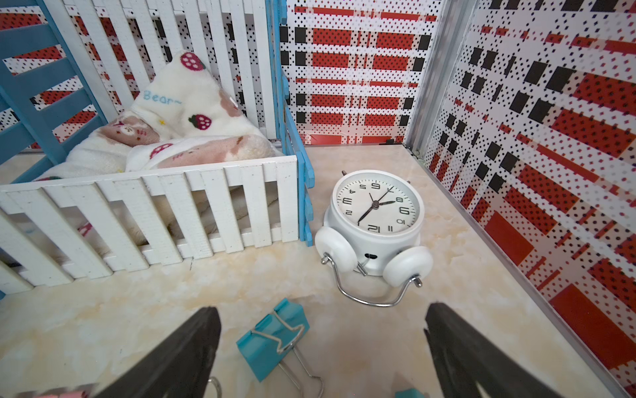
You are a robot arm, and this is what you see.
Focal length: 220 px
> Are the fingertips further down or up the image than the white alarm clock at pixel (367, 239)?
Down
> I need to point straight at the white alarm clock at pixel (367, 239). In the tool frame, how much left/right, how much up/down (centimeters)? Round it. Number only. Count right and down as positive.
4, 4
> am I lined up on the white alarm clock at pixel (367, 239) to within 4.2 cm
No
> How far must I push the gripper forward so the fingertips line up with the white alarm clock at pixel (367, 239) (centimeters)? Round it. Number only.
11
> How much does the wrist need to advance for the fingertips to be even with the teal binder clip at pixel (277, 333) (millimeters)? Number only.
46
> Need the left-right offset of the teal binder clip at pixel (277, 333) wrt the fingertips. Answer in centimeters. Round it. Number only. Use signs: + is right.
-3
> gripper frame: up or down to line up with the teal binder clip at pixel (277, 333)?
down
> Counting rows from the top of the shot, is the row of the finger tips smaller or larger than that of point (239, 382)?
Smaller
